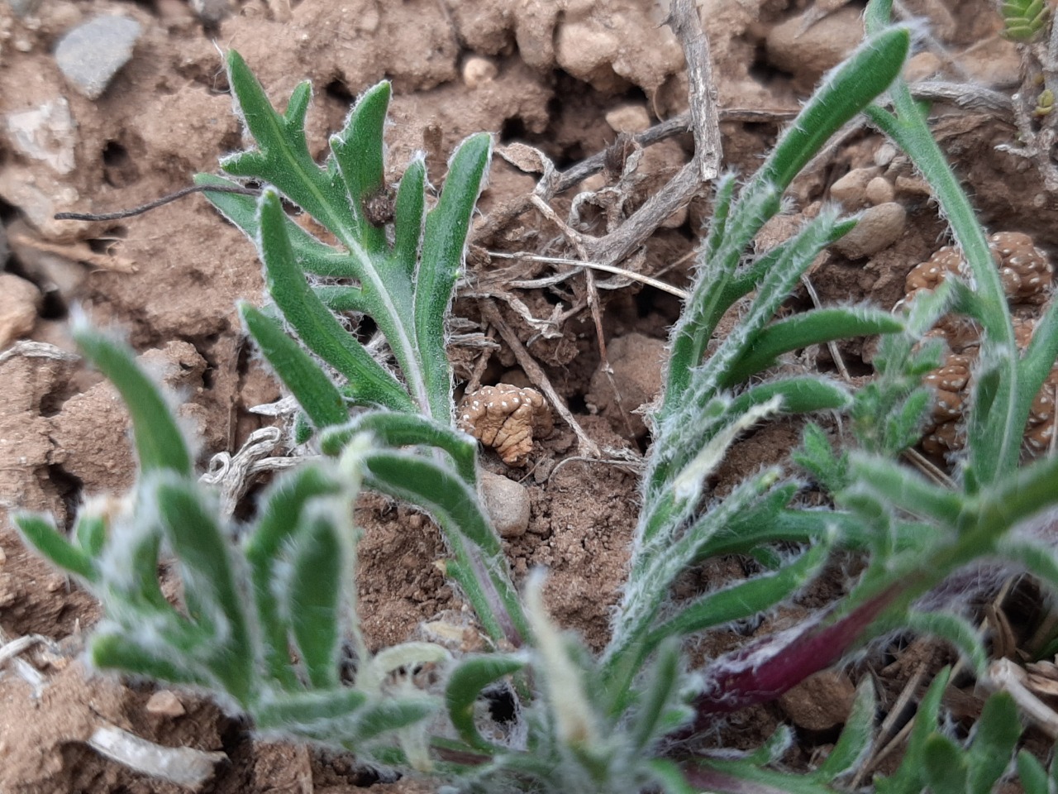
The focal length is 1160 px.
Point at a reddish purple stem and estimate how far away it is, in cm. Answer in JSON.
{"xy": [782, 661], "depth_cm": 9.1}
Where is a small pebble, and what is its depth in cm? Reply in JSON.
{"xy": [813, 42], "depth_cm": 12.8}
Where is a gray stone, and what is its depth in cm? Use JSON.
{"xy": [97, 53], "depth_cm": 12.9}
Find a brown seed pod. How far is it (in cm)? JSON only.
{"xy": [506, 419], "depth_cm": 11.0}
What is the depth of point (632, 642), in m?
0.092
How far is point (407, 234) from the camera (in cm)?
10.8
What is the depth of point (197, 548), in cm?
7.3
